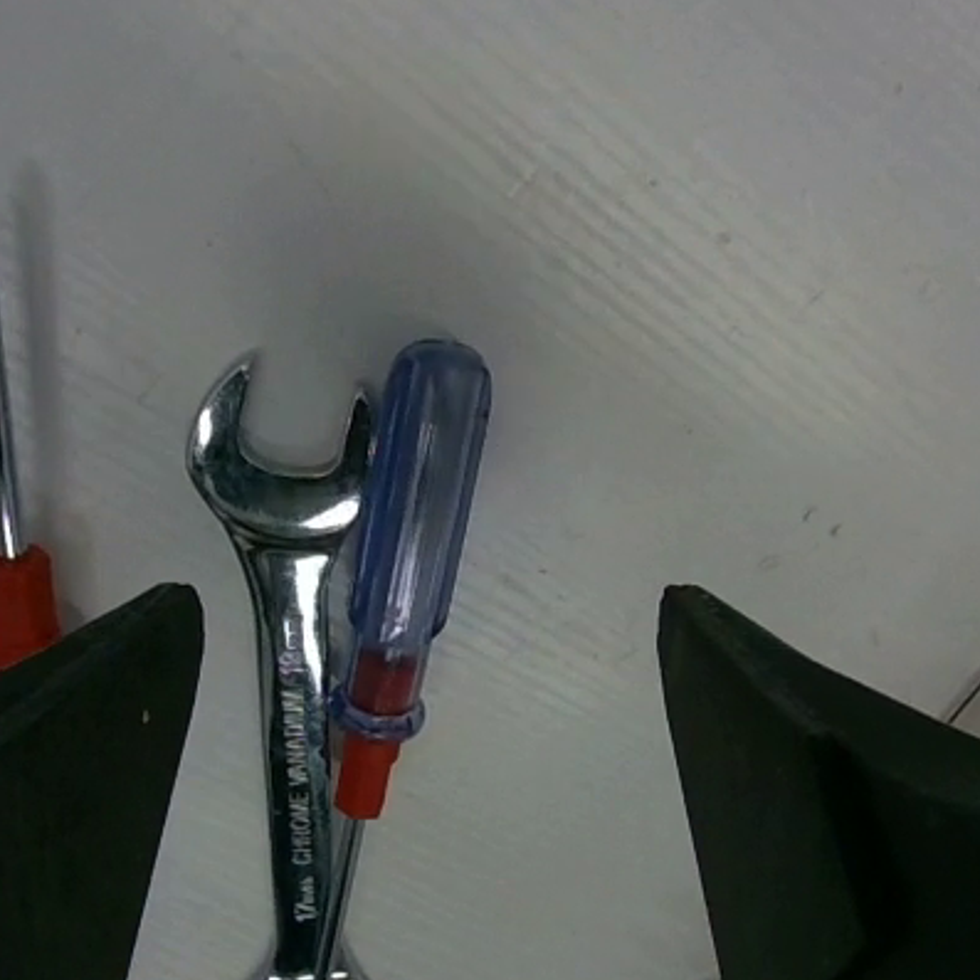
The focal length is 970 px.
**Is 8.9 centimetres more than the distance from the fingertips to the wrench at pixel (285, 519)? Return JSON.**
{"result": true}

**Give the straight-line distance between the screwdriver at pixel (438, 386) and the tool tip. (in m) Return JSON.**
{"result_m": 0.046}

